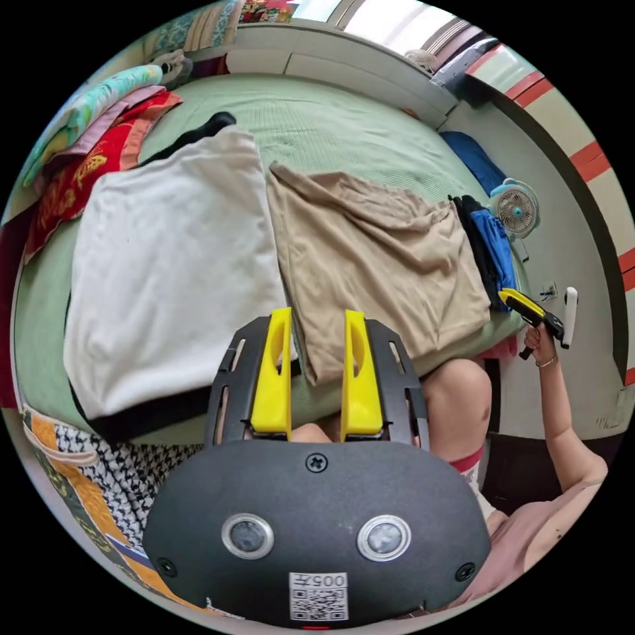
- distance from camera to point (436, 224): 38.2 cm
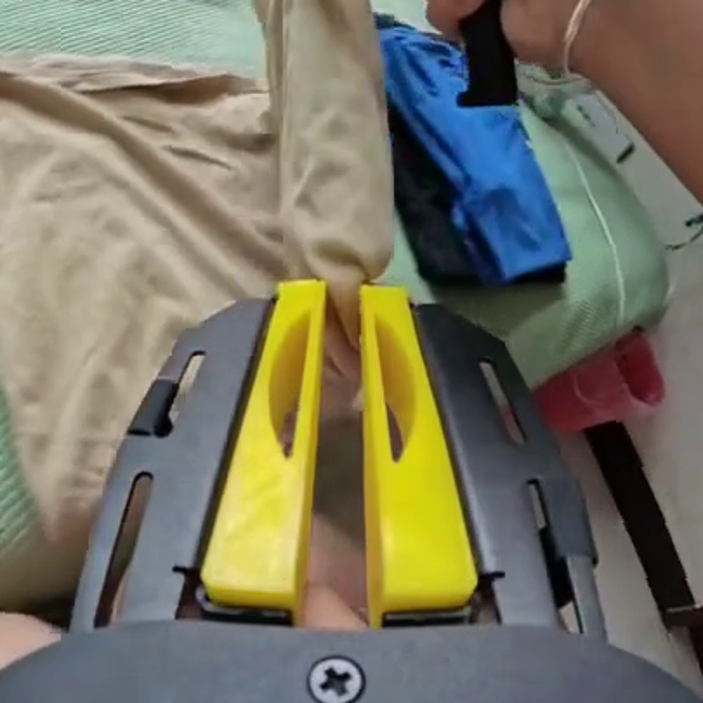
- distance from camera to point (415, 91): 44.9 cm
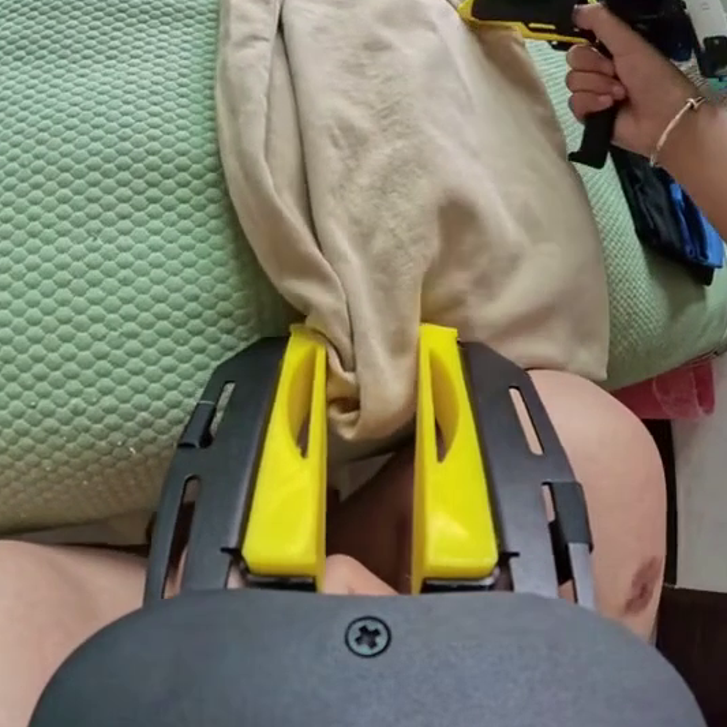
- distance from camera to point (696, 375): 86.5 cm
